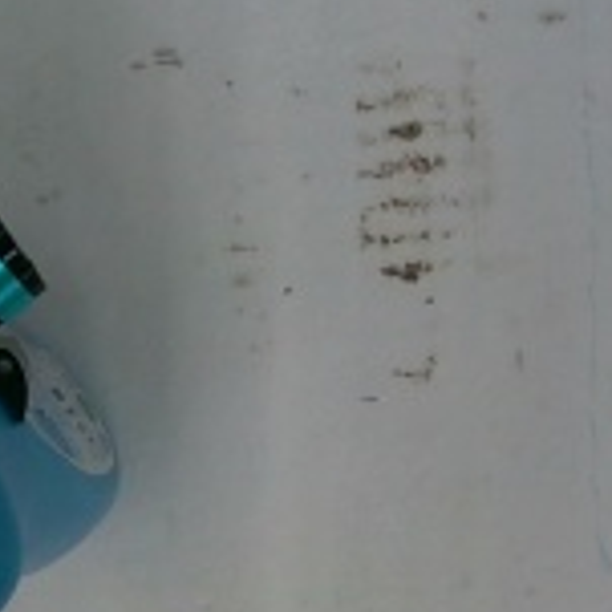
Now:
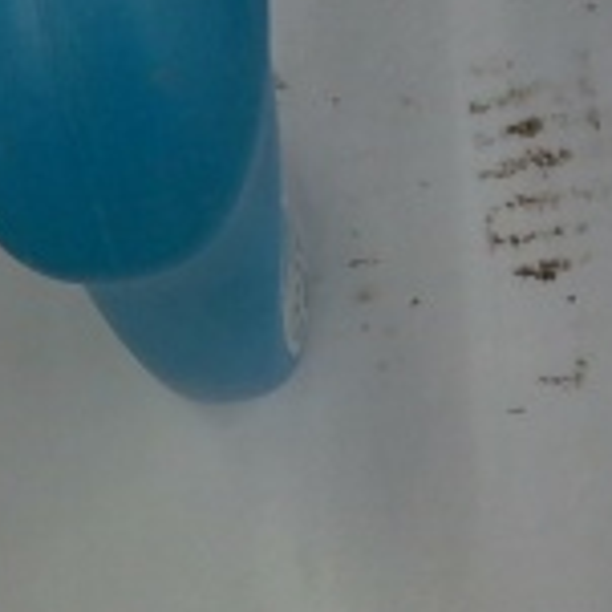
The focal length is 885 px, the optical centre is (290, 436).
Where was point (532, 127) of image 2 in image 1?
[413, 131]
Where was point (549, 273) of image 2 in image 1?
[412, 275]
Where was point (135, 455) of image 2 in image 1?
hidden
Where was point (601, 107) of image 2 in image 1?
[479, 118]
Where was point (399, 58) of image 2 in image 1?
[293, 47]
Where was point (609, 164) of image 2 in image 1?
[479, 175]
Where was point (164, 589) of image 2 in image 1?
hidden
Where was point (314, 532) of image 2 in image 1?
[179, 495]
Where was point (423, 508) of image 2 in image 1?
[279, 480]
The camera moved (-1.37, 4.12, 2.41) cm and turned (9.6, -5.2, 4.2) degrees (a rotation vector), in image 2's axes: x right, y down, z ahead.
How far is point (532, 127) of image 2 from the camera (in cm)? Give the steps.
Match in image 1: (413, 131)
Lens distortion: small
Without the rotation = (413, 131) rotated by (-9.6, 5.2, -4.2) degrees = (472, 275)
Parallax in y = 275 - 127 = 148 px
Pixels from centre = 275 - 436 = -161 px
Depth = (focal length * move down - pixels from centre * move ahead) / parallax = (885 * 4.12 - (-161) * 2.41) / 148 = (3646.2 - (-388.01)) / 148 = 4034.21 / 148 = 27.3 cm
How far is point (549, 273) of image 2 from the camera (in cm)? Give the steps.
Match in image 1: (412, 275)
Lens distortion: small
Without the rotation = (412, 275) rotated by (-9.6, 5.2, -4.2) degrees = (486, 412)
Parallax in y = 412 - 273 = 139 px
Pixels from centre = 412 - 436 = -24 px
Depth = (focal length * move down - pixels from centre * move ahead) / parallax = (885 * 4.12 - (-24) * 2.41) / 139 = (3646.2 - (-57.84)) / 139 = 3704.04 / 139 = 26.6 cm
